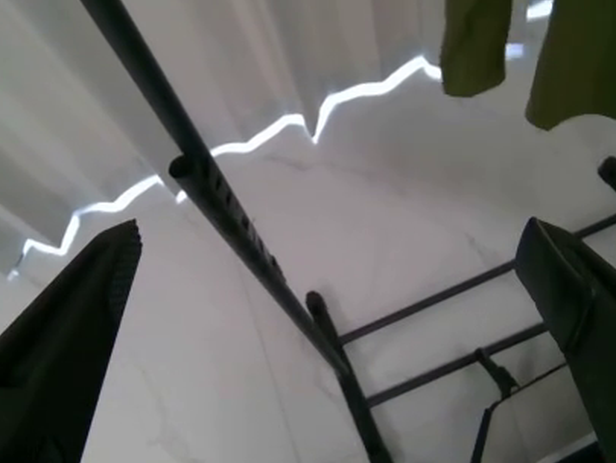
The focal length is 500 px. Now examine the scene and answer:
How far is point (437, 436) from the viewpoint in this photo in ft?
3.037

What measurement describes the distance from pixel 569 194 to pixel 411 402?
22.70 inches

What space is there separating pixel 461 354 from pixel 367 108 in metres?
0.700

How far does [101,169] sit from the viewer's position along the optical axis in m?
1.292

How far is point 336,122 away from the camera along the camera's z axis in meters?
1.362

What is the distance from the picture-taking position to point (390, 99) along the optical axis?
4.469 ft

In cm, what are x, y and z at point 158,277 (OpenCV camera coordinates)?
(-37.8, 11.8, 124.7)

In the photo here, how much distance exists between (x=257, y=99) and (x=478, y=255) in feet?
2.175

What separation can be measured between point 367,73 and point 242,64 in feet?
1.160

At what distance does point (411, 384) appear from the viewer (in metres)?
0.982

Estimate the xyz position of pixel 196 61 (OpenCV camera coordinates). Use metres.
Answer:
(-0.253, -0.386, 1.135)

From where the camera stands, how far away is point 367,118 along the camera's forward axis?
4.426 feet

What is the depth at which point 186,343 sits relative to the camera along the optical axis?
3.741 ft

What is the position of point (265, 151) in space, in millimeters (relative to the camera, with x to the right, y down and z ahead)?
(-117, -219, 1371)

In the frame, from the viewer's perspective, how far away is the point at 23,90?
102.5cm

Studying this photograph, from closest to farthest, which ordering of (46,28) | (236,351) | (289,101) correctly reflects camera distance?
(46,28)
(236,351)
(289,101)

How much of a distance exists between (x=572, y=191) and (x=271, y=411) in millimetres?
810

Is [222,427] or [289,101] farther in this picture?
[289,101]

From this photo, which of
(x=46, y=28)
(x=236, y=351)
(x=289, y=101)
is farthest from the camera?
(x=289, y=101)

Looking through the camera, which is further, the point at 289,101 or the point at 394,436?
the point at 289,101

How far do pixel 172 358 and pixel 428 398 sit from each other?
1.876 ft

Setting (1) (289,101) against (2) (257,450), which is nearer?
(2) (257,450)

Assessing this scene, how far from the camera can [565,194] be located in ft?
3.659
